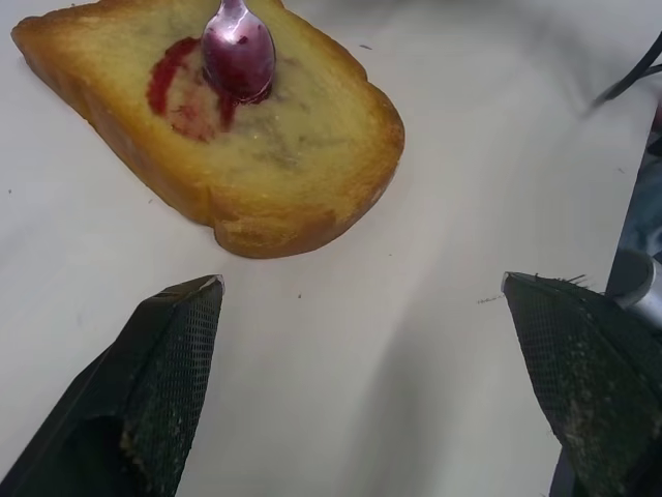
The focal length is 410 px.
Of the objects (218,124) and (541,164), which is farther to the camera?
(541,164)

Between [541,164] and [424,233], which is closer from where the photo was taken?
[424,233]

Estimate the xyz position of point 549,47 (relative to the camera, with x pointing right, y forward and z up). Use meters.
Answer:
(0.147, 0.272, 0.137)

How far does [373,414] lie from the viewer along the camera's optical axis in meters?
0.128

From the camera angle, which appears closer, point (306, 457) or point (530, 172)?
point (306, 457)

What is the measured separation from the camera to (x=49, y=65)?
14.7 centimetres

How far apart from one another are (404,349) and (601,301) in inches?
2.96

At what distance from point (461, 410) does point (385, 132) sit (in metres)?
0.110

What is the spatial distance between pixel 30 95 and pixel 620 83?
332 millimetres

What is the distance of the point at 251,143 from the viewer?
147 millimetres

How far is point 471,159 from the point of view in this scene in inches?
7.80

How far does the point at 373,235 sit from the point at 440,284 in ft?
0.104

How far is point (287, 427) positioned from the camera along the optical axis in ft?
0.392

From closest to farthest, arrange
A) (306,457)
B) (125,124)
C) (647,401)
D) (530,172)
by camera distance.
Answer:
(647,401)
(306,457)
(125,124)
(530,172)

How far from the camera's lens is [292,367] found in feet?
0.423

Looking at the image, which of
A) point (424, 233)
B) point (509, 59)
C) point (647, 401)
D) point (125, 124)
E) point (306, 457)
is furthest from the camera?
point (509, 59)

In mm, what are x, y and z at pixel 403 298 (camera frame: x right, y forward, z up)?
(27, 151, -17)

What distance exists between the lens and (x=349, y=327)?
0.140 m

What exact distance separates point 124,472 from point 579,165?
24.1cm

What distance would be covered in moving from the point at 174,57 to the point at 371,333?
0.427 feet

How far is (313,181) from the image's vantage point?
14.7 centimetres

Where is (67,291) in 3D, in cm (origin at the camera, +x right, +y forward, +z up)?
(-8.0, 12.4, -1.2)

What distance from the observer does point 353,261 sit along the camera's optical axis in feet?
0.506
